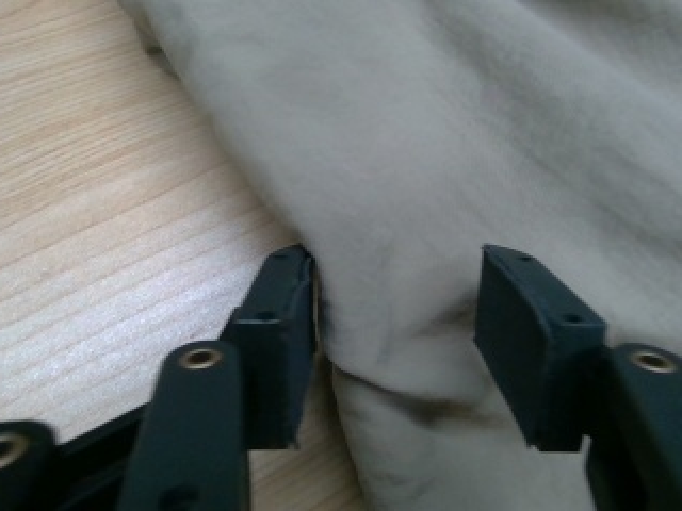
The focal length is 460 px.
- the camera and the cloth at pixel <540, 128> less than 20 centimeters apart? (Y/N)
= Y
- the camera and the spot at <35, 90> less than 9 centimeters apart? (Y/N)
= N
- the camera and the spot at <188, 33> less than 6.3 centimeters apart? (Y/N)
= N
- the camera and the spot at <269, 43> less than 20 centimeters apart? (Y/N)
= Y
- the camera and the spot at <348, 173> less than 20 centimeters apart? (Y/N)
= Y
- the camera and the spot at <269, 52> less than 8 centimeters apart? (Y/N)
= N
